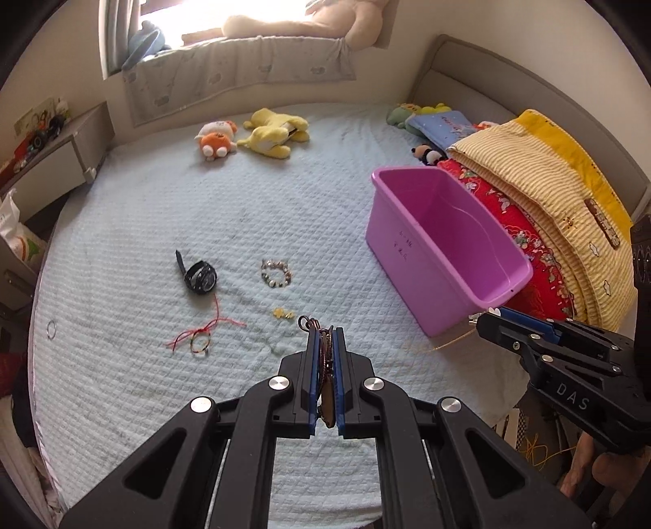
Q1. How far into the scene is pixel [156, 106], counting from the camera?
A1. 75.1 centimeters

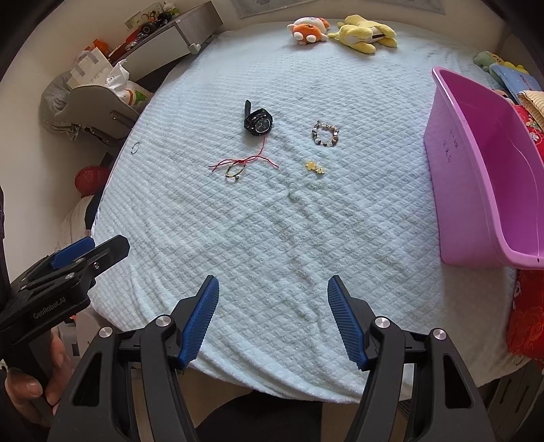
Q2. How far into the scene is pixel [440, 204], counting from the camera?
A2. 29.0 centimeters

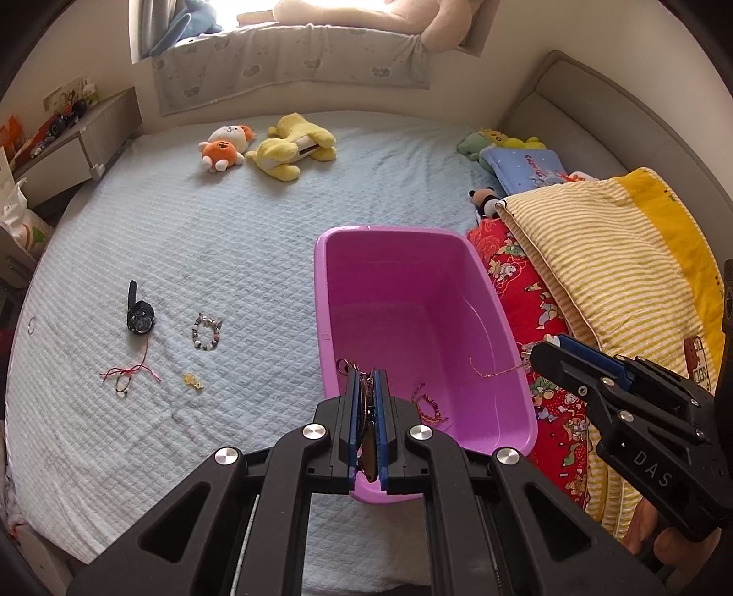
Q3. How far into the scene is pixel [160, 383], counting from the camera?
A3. 39.5 centimeters

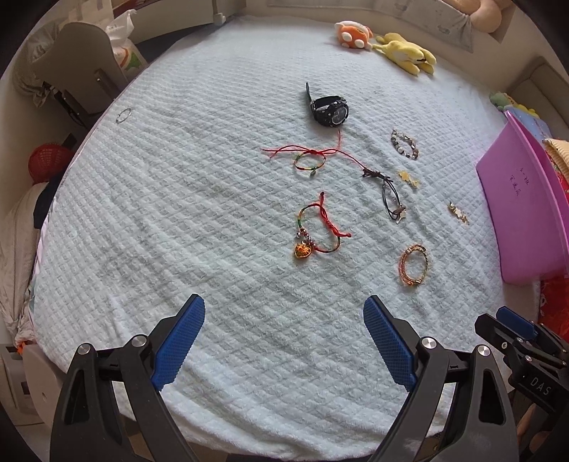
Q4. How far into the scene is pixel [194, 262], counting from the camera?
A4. 26.0 centimeters

